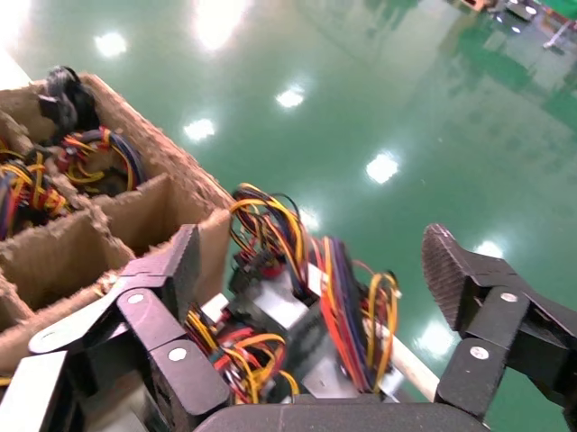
What depth would a depth sensor at the camera report for pixel (95, 102)? Give it in cm. A rough figure will do. Tell me briefly. -> Looks like 44 centimeters.
How far does the camera sit from pixel (133, 165)? Give it in cm. A rough figure will do. Tell me briefly. -> Approximately 41 centimeters.
What is the direct line distance between pixel (247, 340) and pixel (282, 262)? Give it in cm. A rough figure will do. Answer in a sentence. -> It's about 10 centimeters.
